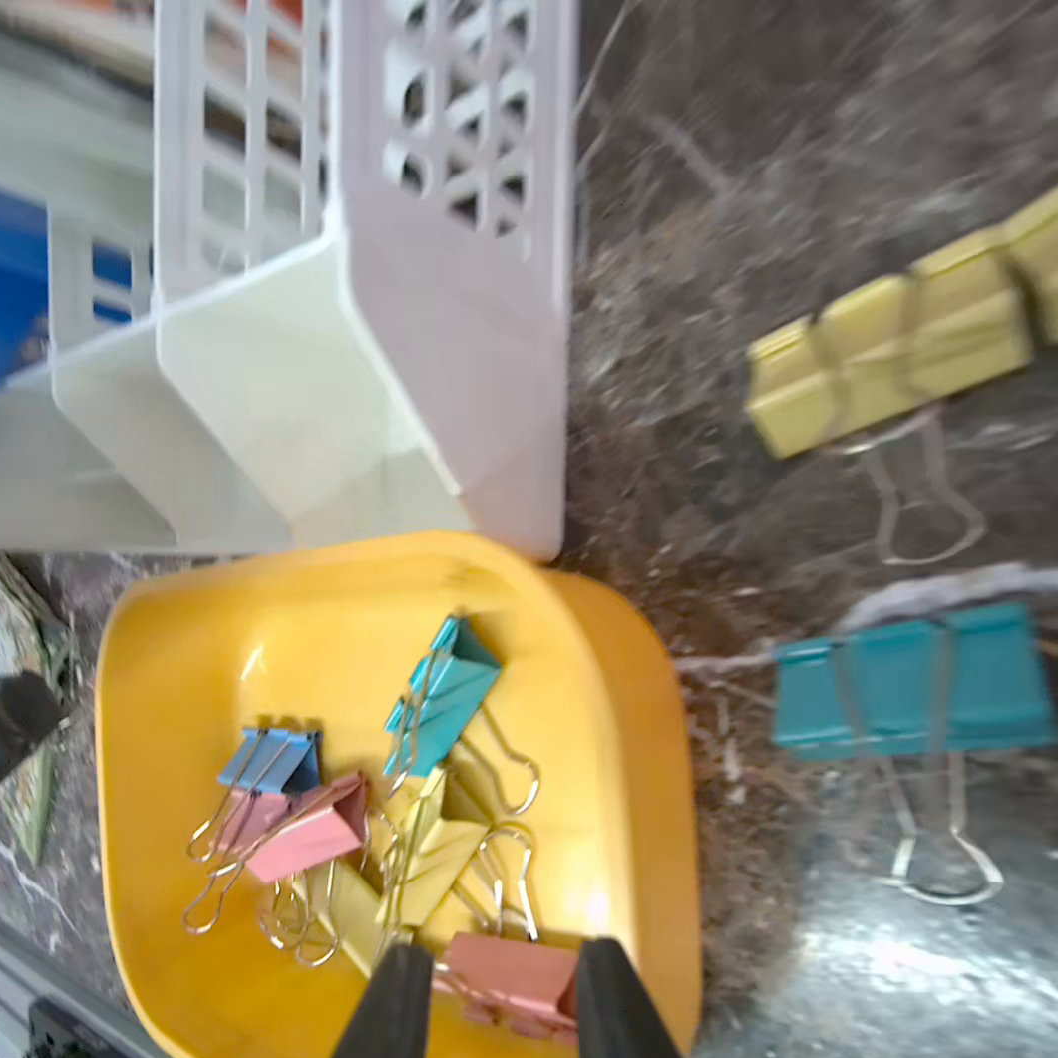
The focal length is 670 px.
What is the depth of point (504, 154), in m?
0.186
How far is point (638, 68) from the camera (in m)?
0.194
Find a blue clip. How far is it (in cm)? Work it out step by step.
Location: (456, 670)
Opposite edges: (392, 775), (477, 640)
Span in pixels = √((477 - 392)² + (775 - 640)²) = 160 px
Real span ≈ 5.7 cm
Distance from the camera = focal length · real span / span in pixels = 670 · 5.7 / 160 = 23.9 cm
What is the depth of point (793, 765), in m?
0.173
